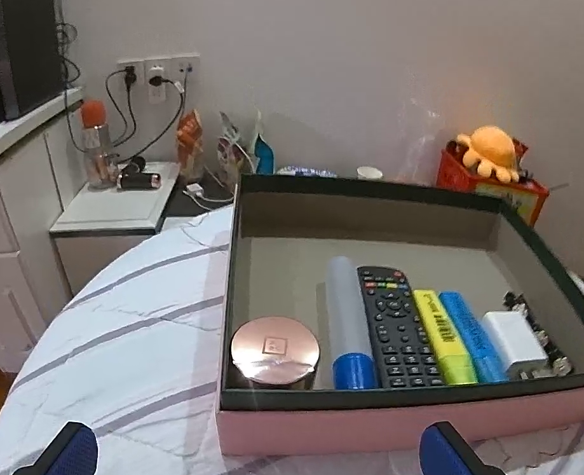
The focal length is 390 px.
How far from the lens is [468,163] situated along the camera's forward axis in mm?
1089

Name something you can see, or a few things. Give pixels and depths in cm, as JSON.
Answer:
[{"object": "red box", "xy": [467, 173], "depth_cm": 106.2}, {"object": "orange plush octopus", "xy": [491, 148], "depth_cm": 104.1}]

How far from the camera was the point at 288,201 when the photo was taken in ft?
1.20

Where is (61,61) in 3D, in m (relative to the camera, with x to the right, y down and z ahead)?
(-0.653, -0.561, 0.941)

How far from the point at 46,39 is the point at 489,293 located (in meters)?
1.16

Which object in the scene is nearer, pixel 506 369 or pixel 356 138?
pixel 506 369

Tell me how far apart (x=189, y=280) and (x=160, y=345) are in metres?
0.07

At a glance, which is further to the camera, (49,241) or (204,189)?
(204,189)

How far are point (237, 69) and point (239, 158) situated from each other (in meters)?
0.28

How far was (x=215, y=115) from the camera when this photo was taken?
1.15 metres

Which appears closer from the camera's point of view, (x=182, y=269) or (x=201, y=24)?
(x=182, y=269)

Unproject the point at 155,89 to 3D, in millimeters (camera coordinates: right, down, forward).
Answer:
(-391, -457, 1070)

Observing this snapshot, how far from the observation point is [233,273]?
0.771ft

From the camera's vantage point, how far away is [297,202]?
0.37 meters

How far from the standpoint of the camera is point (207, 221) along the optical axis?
0.39 meters

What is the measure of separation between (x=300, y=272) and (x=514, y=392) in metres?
0.20

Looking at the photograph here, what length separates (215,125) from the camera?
3.823 feet

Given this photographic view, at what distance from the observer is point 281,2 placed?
3.230ft
